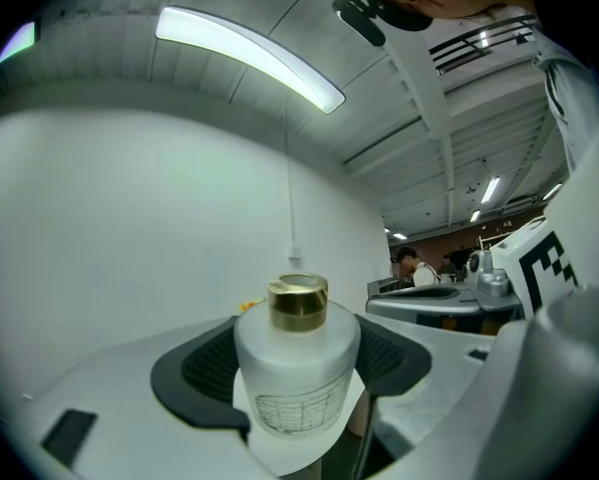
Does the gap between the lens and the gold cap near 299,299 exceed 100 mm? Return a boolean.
False
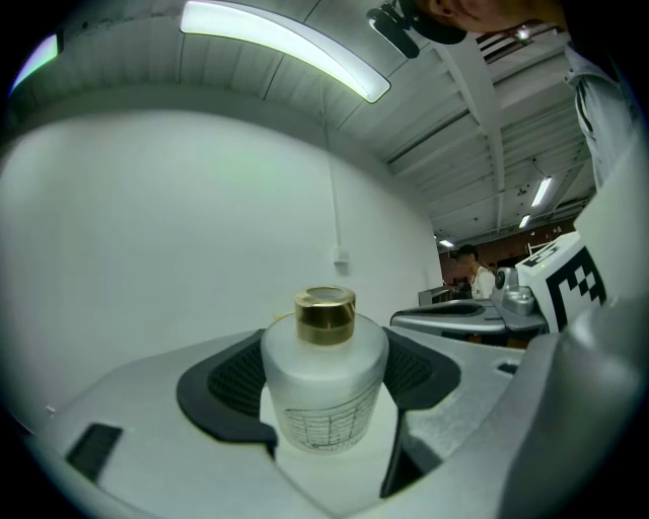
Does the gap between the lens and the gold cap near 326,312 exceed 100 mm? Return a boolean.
False
